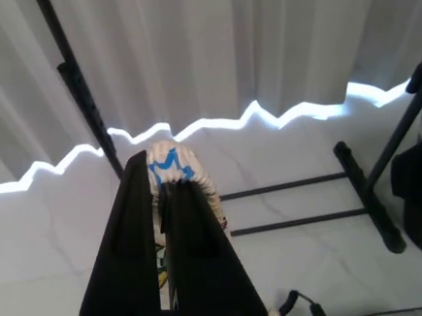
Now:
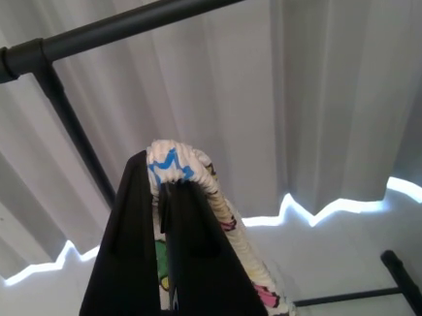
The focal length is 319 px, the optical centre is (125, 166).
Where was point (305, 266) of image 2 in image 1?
[264, 161]
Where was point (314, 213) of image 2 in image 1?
[277, 116]
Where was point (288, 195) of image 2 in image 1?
[254, 102]
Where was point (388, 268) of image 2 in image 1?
[338, 158]
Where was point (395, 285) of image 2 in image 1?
[342, 170]
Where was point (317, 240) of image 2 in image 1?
[278, 140]
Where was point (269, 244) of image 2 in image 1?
[232, 145]
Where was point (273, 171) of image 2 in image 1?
[236, 65]
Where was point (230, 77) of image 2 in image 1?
out of view
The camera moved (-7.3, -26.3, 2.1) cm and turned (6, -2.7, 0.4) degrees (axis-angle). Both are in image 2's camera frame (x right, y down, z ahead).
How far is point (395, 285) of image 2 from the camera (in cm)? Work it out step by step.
In image 1: (342, 170)
Lens distortion: small
Corrected for the turn = (342, 170) rotated by (-6, 2.7, -0.4) degrees = (366, 203)
Disparity in y = 203 − 285 = -82 px
Pixels from centre = 203 − 166 = 37 px
Depth = (focal length × move down − pixels from centre × move ahead) ÷ disparity = (319 × (-26.3) − 37 × 2.1) ÷ (-82) = (-8389.7 − 77.7) ÷ (-82) = -8467.4 ÷ (-82) = 103.3 cm
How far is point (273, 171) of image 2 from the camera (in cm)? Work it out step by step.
In image 1: (236, 65)
Lens distortion: small
Corrected for the turn = (236, 65) rotated by (-6, 2.7, -0.4) degrees = (249, 98)
Disparity in y = 98 − 171 = -73 px
Pixels from centre = 98 − 166 = -68 px
Depth = (focal length × move down − pixels from centre × move ahead) ÷ disparity = (319 × (-26.3) − (-68) × 2.1) ÷ (-73) = (-8389.7 − (-142.8)) ÷ (-73) = -8246.9 ÷ (-73) = 113.0 cm
